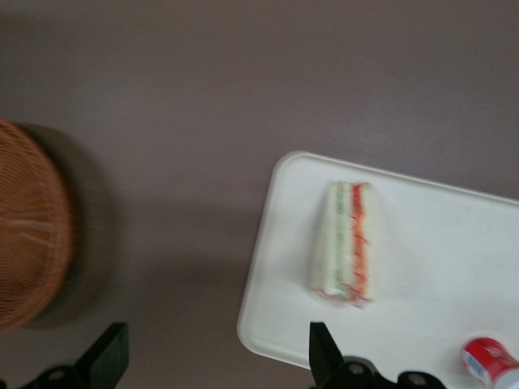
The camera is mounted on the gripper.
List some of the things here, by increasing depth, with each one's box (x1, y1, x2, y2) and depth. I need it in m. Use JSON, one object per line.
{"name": "red soda can", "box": [461, 338, 519, 389], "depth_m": 0.343}
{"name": "wrapped sandwich", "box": [311, 182, 373, 302], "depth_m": 0.366}
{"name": "white plastic tray", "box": [238, 152, 519, 389], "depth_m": 0.370}
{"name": "brown wicker basket", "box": [0, 118, 74, 332], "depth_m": 0.429}

